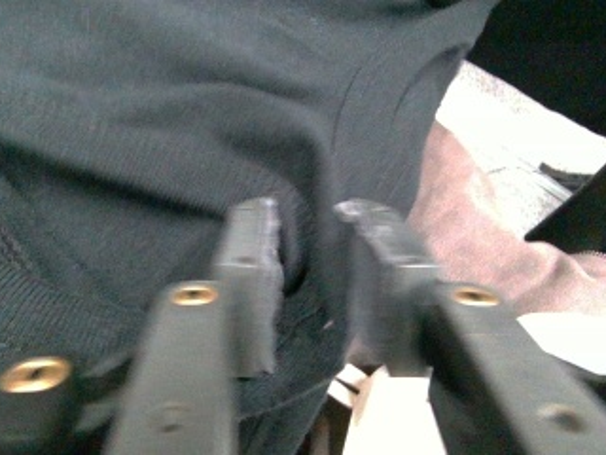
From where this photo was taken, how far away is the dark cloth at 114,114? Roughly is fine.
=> ~115 mm
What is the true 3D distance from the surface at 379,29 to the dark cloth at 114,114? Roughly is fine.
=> ~121 mm
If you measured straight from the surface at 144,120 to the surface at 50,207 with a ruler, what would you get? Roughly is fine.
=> ~36 mm
